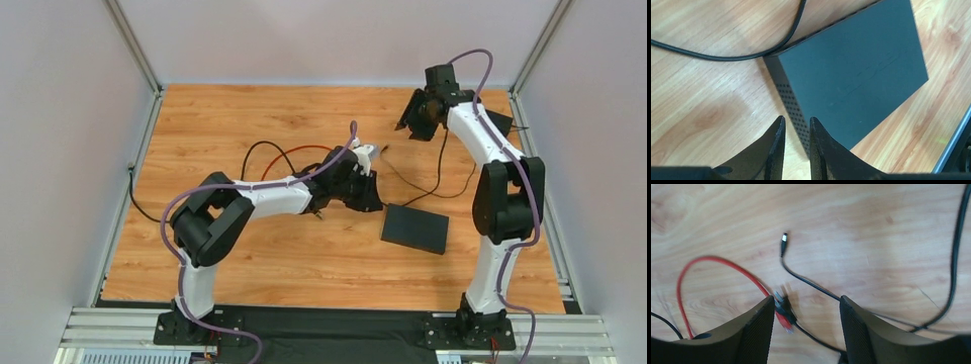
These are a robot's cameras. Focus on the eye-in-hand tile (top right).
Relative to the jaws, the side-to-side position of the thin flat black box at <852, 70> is 4.5cm to the right.
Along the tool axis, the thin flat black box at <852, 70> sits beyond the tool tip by 6.6cm.
